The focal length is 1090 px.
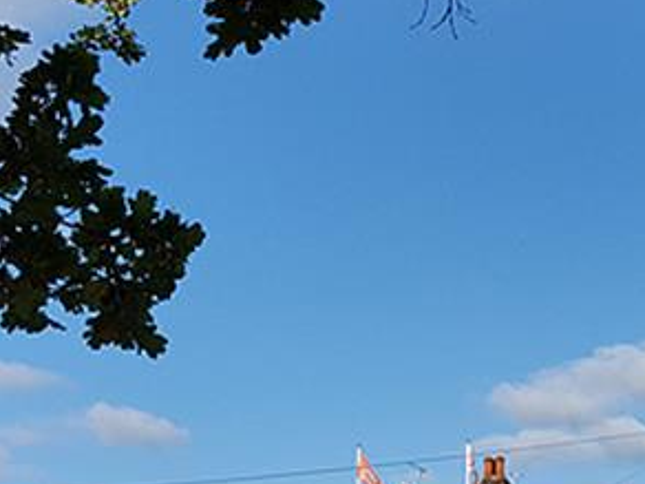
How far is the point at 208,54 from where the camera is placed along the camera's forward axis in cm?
270

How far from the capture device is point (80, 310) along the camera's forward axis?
3.47 m

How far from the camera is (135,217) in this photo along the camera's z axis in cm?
351

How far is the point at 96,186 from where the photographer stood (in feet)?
11.5
